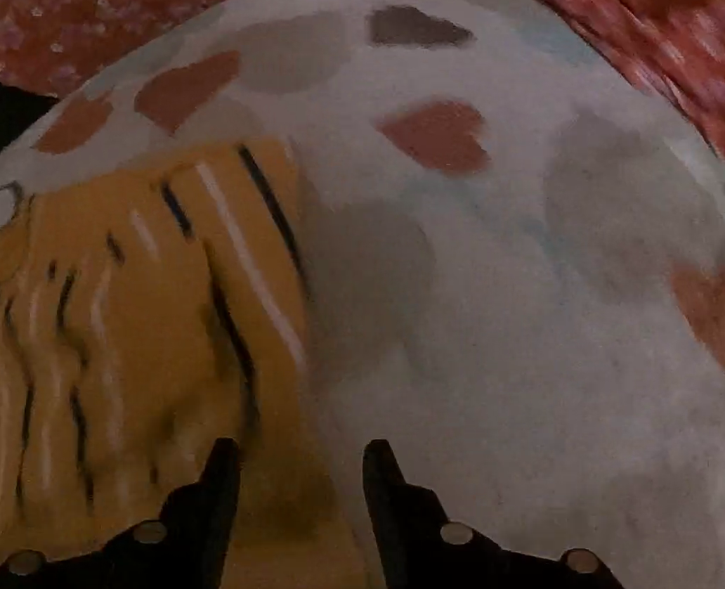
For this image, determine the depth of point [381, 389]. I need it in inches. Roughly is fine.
6 in.
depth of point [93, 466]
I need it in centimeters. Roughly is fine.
14 cm.
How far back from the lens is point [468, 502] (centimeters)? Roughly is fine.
14 cm.
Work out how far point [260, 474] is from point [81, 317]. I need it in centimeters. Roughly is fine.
12 cm.
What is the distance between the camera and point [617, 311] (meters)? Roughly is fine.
0.16 m.
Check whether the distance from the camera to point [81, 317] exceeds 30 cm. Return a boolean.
False
